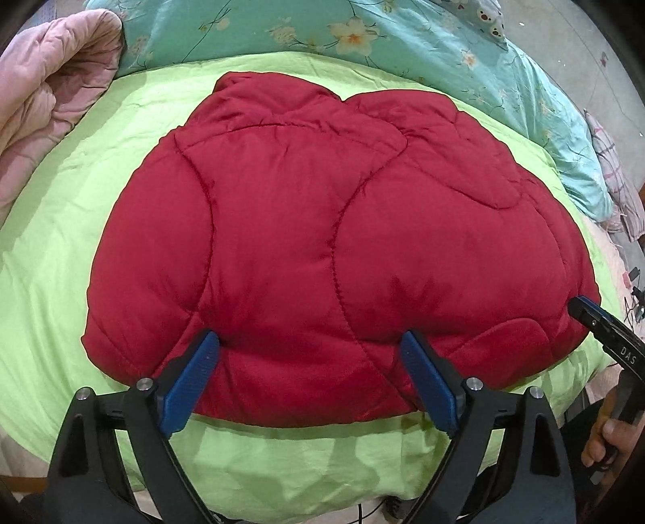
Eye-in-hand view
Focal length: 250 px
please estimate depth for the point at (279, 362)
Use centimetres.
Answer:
Roughly 10.0 centimetres.
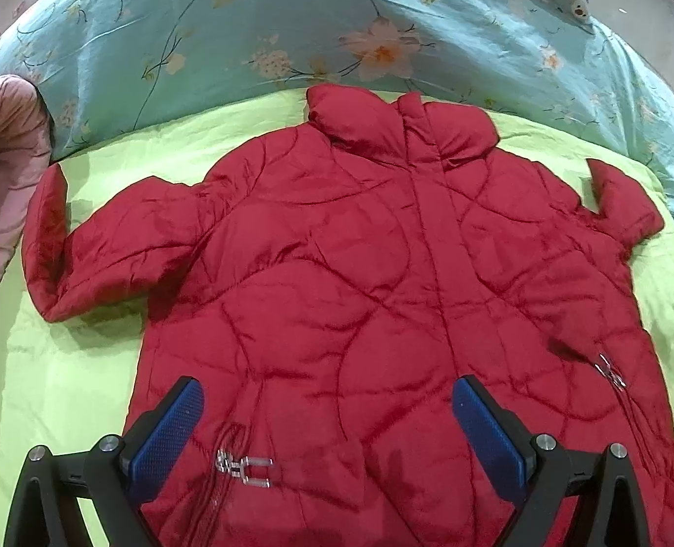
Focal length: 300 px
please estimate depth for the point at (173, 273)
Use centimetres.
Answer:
Roughly 20.5 centimetres.
